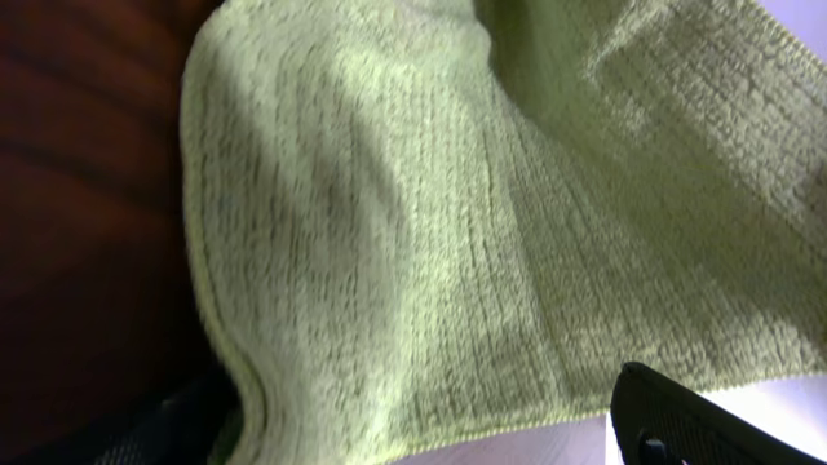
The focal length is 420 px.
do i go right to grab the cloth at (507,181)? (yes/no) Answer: yes
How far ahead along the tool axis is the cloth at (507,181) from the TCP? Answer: 0.096 meters more.
